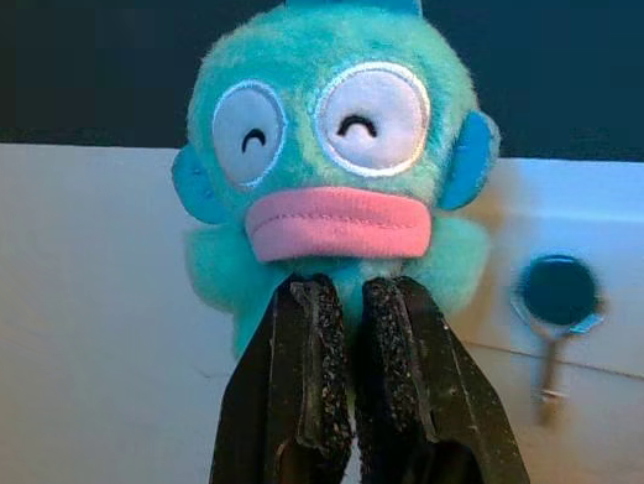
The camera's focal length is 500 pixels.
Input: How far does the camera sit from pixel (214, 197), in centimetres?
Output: Maybe 12 centimetres.
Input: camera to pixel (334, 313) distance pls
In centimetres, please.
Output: Roughly 8 centimetres from the viewpoint.
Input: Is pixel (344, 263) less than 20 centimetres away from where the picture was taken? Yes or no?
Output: Yes
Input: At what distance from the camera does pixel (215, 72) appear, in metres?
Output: About 0.11 metres.
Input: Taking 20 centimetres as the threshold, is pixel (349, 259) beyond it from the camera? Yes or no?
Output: No
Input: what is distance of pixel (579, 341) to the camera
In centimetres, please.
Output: It's roughly 14 centimetres from the lens.
